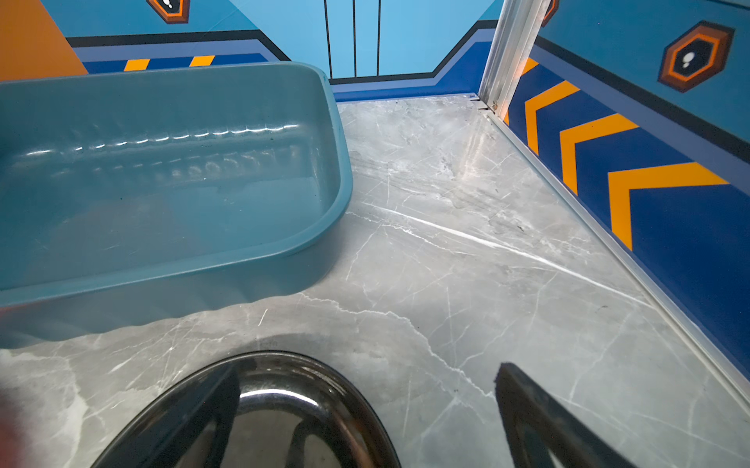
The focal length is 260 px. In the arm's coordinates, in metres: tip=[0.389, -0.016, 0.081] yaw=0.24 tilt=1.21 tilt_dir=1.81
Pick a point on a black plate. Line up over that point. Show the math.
Black plate: pixel (263, 405)
Where the gripper would land: (364, 407)
Gap right in the image ≈ -0.053 m
Gap up in the image ≈ 0.003 m
Image right, in the arm's axes = (cos(yaw), sin(yaw)) = (cos(0.24), sin(0.24)) = (0.971, 0.238)
Image up, in the arm's axes = (-sin(yaw), cos(yaw)) = (-0.238, 0.971)
Move = gap right × image right + gap up × image up = -0.053 × (0.971, 0.238) + 0.003 × (-0.238, 0.971) = (-0.052, -0.010) m
New position = tip + move = (0.389, -0.016) + (-0.052, -0.010) = (0.337, -0.026) m
Distance to move = √((-0.052)² + (-0.010)²) = 0.053 m
Lined up already (within 0.02 m)? 0.053 ≥ 0.02, so no
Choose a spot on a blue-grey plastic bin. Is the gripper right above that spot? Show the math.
Blue-grey plastic bin: pixel (161, 170)
Where the gripper would land: (364, 407)
Gap right in the image ≈ -0.208 m
Gap up in the image ≈ 0.197 m
Image right, in the arm's axes = (cos(yaw), sin(yaw)) = (cos(0.24), sin(0.24)) = (0.971, 0.238)
Image up, in the arm's axes = (-sin(yaw), cos(yaw)) = (-0.238, 0.971)
Move = gap right × image right + gap up × image up = -0.208 × (0.971, 0.238) + 0.197 × (-0.238, 0.971) = (-0.249, 0.142) m
New position = tip + move = (0.389, -0.016) + (-0.249, 0.142) = (0.140, 0.126) m
Distance to move = √((-0.249)² + 0.142²) = 0.287 m
Lined up (within 0.02 m)? 0.287 ≥ 0.02, so no
